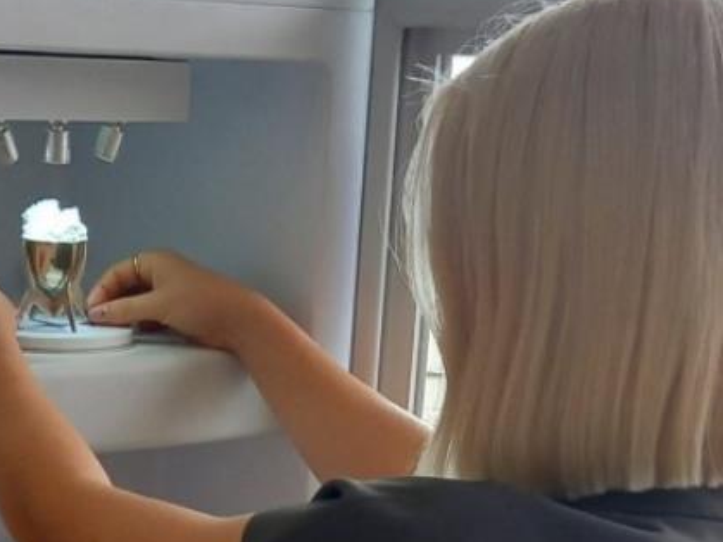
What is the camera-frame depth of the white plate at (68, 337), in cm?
111.6
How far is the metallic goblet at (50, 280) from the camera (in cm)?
113.8
